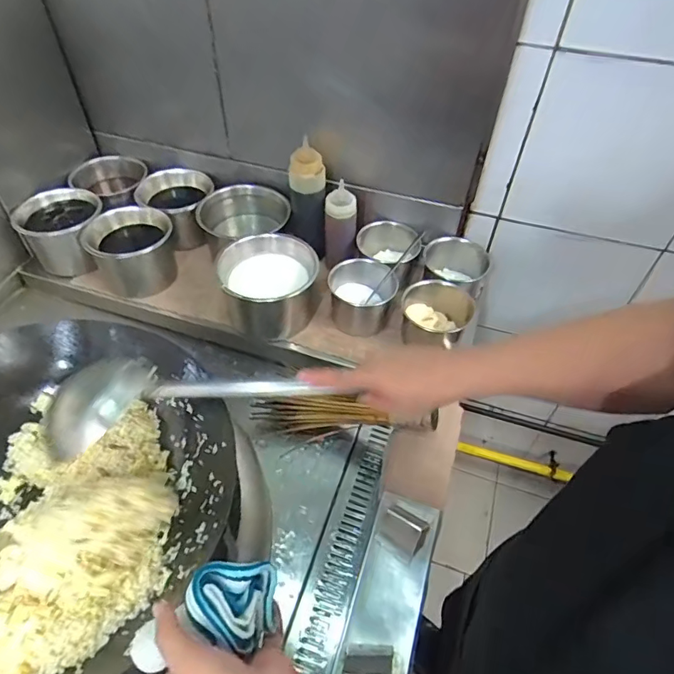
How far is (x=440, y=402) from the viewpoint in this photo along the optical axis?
50.9 centimetres

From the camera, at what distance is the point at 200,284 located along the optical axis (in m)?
0.926

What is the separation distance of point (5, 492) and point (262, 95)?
884mm

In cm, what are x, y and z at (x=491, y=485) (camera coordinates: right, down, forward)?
(46.7, 45.0, 143.1)

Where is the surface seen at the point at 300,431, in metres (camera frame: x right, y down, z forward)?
(-0.060, 0.156, 0.775)

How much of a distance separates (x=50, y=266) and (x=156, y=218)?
0.234 metres

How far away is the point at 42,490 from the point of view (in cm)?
59.5

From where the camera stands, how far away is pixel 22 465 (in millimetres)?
602

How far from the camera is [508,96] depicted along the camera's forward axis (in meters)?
0.735

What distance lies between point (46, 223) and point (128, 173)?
0.237m

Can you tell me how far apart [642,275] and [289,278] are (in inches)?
27.15

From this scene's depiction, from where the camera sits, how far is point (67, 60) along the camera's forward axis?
91.8 cm

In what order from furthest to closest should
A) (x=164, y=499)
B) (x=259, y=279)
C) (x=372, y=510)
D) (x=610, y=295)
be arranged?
(x=610, y=295), (x=259, y=279), (x=372, y=510), (x=164, y=499)

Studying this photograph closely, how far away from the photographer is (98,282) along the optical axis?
0.897 metres

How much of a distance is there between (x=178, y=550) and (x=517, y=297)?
83.6cm

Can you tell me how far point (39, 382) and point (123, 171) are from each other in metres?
0.588

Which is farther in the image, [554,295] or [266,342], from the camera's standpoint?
[554,295]

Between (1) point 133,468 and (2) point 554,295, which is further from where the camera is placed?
(2) point 554,295

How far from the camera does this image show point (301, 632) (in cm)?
61.5

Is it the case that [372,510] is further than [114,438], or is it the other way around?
[372,510]

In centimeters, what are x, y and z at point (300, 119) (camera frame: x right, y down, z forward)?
(-8.0, -47.5, 103.3)

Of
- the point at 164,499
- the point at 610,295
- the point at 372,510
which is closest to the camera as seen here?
the point at 164,499

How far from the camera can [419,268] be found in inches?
37.18
